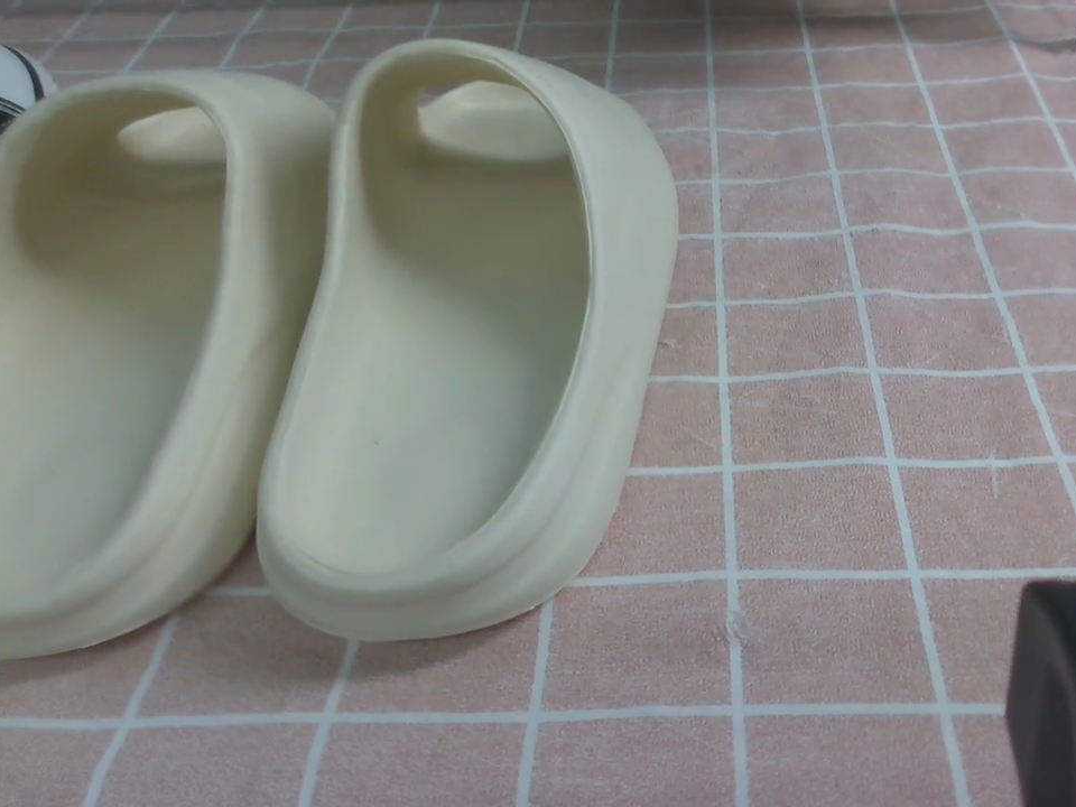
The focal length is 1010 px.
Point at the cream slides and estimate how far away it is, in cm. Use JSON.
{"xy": [450, 337], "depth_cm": 32.1}
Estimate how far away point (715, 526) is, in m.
0.285
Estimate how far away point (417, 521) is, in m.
0.269
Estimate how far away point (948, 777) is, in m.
0.230
